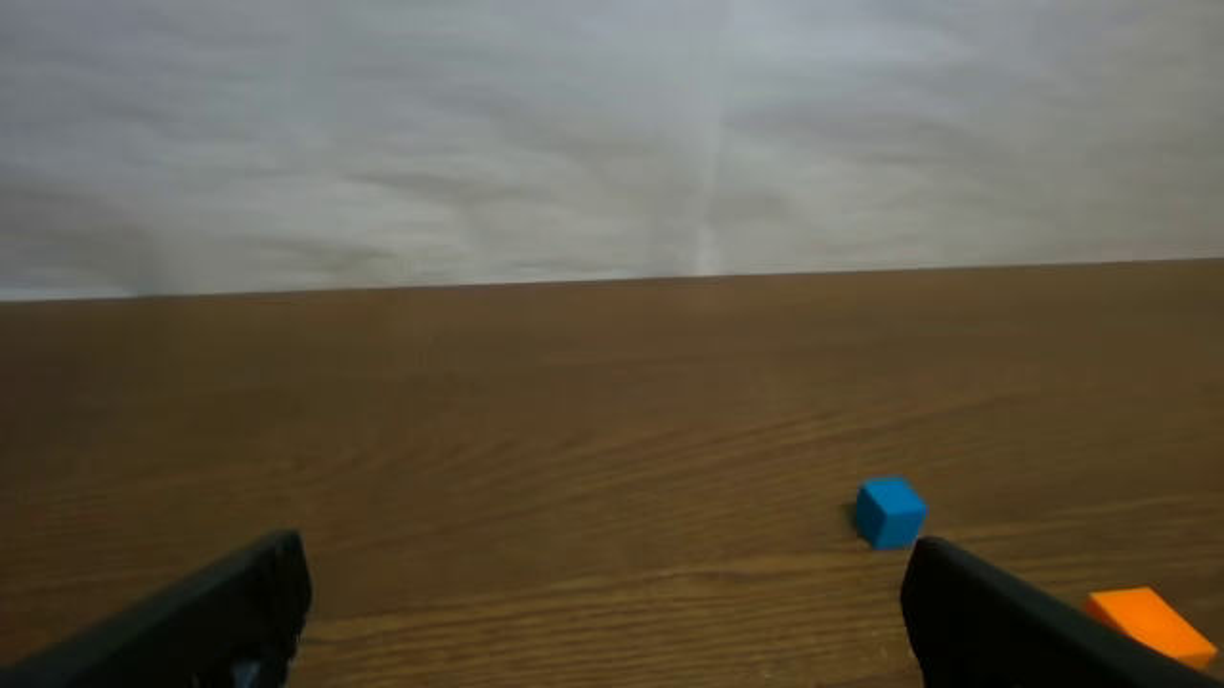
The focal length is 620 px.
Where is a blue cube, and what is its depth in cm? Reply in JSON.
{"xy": [890, 515], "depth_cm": 33.4}
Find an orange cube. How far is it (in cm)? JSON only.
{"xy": [1154, 622], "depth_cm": 22.7}
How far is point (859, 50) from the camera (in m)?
0.604
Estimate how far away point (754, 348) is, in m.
0.548
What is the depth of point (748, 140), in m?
0.627
